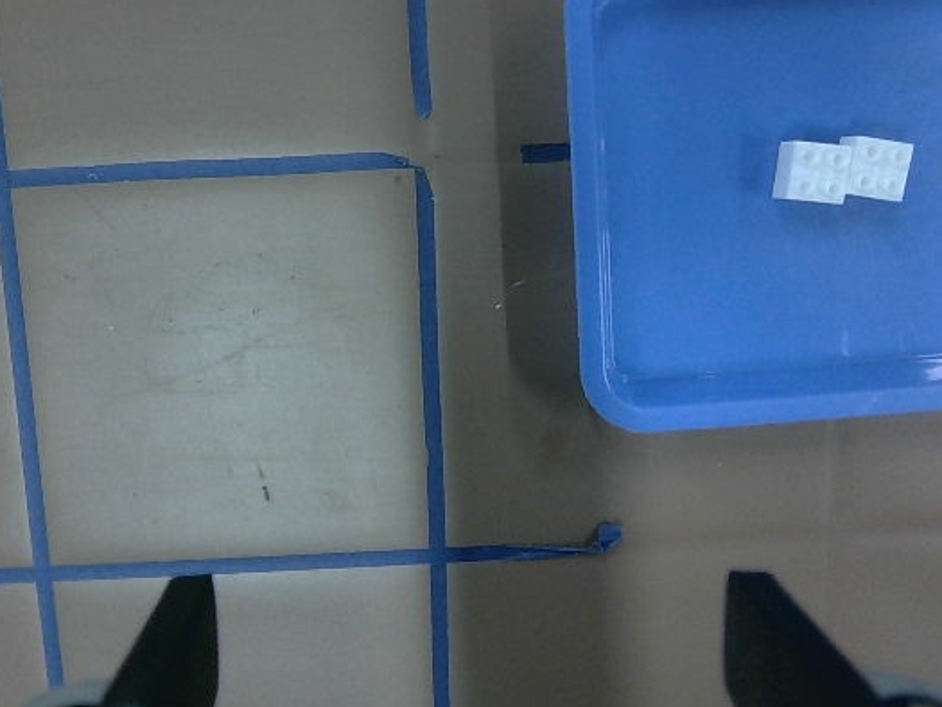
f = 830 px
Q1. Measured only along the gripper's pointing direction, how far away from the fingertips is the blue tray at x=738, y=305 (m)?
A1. 0.33 m

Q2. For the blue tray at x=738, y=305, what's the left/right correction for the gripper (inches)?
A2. right: 7 in

